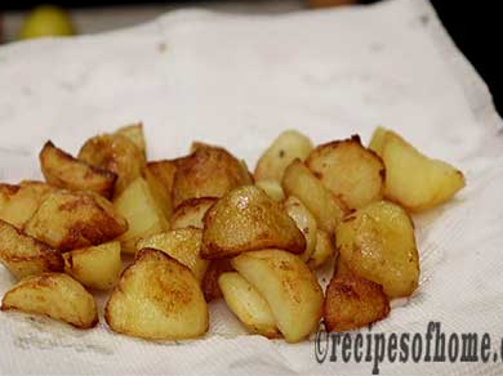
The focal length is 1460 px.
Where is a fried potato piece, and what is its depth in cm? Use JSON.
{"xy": [157, 300], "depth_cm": 58.5}
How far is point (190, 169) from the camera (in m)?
0.670
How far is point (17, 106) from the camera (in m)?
0.757
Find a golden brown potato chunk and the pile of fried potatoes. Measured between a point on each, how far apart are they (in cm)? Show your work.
Golden brown potato chunk: pixel (248, 225), depth: about 60.2 cm
Pile of fried potatoes: pixel (214, 232), depth: about 60.5 cm
Offset across the image: about 1.4 cm
Depth offset = 60.5 - 60.2 = 0.3 cm
Straight-line distance = sqrt(offset across the image^2 + depth offset^2) = sqrt(1.4^2 + 0.3^2) = 1.4 cm
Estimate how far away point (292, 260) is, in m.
0.597
